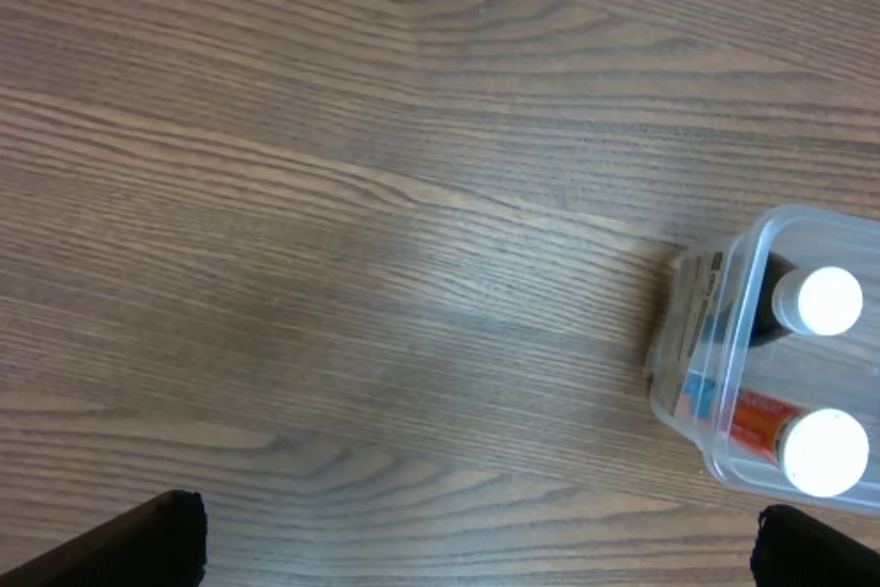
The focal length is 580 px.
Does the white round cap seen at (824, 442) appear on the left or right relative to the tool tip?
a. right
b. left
a
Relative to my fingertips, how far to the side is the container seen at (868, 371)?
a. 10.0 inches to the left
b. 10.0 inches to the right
b
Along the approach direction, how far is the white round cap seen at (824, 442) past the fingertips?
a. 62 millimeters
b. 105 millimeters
b
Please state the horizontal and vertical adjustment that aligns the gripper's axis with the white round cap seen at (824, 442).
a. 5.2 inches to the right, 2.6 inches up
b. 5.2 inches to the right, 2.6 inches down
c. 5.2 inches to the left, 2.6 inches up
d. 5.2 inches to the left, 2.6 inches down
b
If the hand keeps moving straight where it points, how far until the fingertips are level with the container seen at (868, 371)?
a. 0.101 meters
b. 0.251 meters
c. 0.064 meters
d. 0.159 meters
b
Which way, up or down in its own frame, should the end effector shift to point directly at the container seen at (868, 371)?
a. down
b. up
a
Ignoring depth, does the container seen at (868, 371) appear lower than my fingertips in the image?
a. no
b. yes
a
